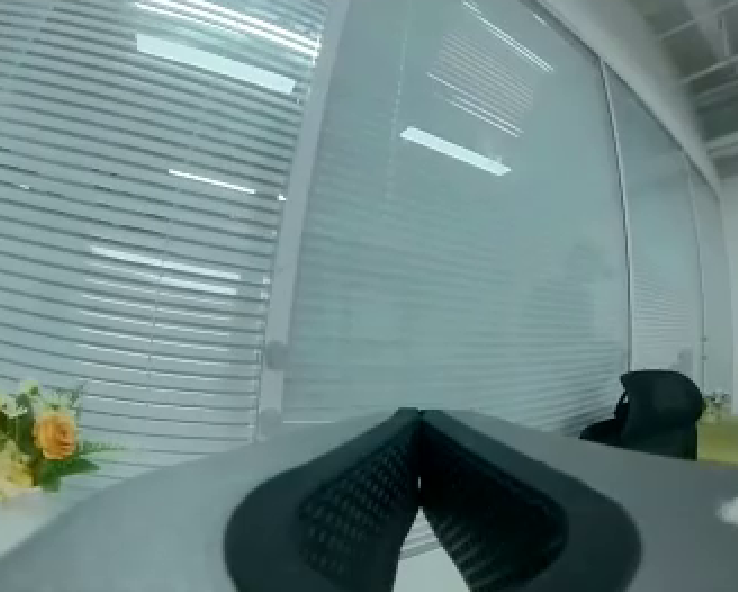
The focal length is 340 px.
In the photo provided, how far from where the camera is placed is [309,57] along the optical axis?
0.53 metres

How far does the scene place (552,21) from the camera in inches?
34.51

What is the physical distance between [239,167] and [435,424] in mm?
504

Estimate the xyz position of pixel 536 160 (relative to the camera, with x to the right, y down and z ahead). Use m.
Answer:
(0.430, -0.345, 0.764)

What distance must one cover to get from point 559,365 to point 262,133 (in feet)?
2.68

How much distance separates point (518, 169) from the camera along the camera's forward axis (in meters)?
0.73

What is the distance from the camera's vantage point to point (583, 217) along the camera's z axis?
839 millimetres

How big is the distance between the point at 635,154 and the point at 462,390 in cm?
124.2

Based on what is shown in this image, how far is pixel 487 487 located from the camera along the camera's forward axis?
3.00 inches

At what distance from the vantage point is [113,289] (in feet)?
1.37

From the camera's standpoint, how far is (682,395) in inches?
27.14

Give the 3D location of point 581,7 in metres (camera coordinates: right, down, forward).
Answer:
(0.910, -1.252, 0.990)

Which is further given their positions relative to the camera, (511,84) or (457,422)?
(511,84)

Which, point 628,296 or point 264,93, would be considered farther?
point 628,296

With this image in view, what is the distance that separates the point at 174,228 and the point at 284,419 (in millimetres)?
319

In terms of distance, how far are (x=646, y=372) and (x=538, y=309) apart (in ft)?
1.29

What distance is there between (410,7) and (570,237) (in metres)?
0.72

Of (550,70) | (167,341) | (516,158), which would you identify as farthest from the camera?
(550,70)

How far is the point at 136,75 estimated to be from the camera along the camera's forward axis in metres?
0.42

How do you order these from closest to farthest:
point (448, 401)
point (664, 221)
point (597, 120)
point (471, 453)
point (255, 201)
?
point (471, 453)
point (255, 201)
point (448, 401)
point (597, 120)
point (664, 221)

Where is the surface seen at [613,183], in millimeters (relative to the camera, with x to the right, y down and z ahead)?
(831, -371, 940)

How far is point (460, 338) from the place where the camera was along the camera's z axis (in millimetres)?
637

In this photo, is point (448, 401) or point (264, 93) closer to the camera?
point (264, 93)
